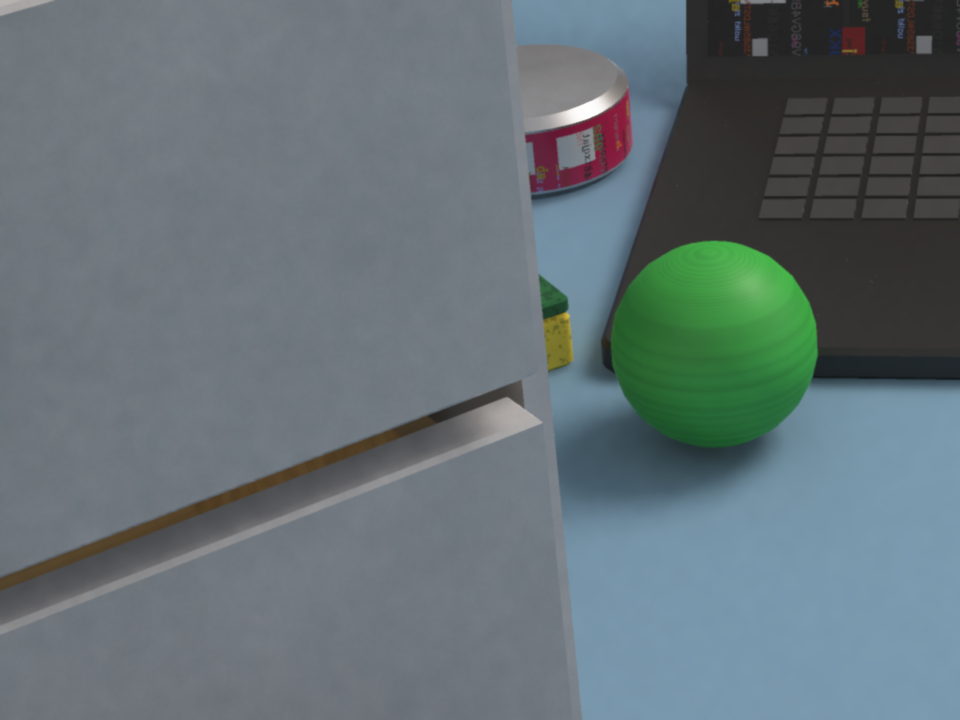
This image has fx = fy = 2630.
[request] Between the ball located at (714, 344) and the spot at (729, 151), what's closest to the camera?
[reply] the ball located at (714, 344)
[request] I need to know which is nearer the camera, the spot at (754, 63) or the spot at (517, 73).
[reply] the spot at (517, 73)
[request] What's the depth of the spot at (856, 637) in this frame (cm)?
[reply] 75.8 cm
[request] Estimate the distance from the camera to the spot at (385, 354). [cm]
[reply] 45.3 cm
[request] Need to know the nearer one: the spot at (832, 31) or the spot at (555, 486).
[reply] the spot at (555, 486)
